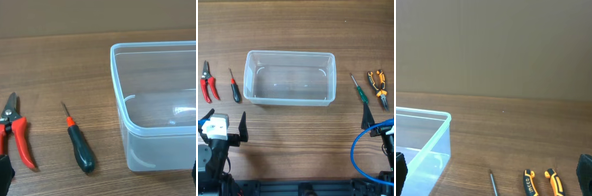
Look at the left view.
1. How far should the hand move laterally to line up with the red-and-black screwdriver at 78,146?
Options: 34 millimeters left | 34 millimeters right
34 millimeters left
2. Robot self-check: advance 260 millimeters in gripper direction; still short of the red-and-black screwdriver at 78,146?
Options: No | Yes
No
